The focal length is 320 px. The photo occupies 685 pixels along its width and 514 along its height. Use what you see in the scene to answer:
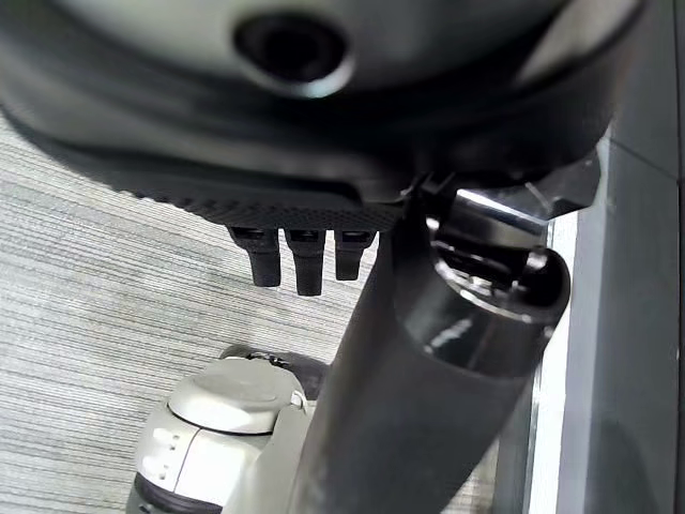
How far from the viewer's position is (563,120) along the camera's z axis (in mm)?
60

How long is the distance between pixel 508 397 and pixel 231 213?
7.7cm

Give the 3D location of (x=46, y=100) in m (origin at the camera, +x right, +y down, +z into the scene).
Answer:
(-0.048, -0.026, 0.049)

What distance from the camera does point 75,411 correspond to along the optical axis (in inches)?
20.03

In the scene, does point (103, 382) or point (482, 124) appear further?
point (103, 382)

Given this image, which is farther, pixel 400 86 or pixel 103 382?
pixel 103 382

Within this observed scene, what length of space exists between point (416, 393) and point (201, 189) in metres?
0.066

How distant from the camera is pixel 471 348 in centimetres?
7.0

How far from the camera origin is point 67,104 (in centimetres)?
5.1

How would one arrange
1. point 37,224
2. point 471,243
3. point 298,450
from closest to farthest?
point 471,243 < point 298,450 < point 37,224

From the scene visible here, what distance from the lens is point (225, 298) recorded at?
0.574 meters

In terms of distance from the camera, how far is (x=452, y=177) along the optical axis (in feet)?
0.224

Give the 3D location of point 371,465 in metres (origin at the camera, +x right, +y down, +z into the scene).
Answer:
(0.004, 0.056, 0.092)

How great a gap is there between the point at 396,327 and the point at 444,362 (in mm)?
13

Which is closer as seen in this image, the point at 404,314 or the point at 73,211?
the point at 404,314

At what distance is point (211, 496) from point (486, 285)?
0.736ft

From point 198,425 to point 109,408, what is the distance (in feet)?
1.444

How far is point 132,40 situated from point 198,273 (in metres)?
0.575

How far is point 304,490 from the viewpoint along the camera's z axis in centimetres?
11.0

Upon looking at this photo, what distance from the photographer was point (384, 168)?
6.3 cm

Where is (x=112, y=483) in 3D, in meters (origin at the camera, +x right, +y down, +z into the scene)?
(-0.391, 0.342, 0.516)

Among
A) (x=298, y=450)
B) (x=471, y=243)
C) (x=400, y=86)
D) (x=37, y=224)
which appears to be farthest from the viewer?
(x=37, y=224)

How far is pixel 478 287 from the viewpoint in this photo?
6.9 centimetres
